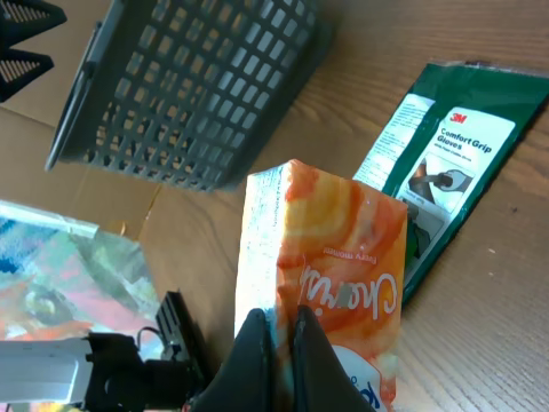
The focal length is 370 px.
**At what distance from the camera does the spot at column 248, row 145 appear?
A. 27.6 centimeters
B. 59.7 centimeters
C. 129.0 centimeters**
B

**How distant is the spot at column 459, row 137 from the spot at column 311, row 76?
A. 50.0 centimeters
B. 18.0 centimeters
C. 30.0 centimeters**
C

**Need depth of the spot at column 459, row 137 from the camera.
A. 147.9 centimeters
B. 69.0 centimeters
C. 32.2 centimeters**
C

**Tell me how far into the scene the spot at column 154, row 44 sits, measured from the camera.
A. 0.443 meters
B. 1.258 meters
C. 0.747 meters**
A

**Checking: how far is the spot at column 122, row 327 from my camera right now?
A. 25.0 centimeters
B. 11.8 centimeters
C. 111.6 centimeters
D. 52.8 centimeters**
C

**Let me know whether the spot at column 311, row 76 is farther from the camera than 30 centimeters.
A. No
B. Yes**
B

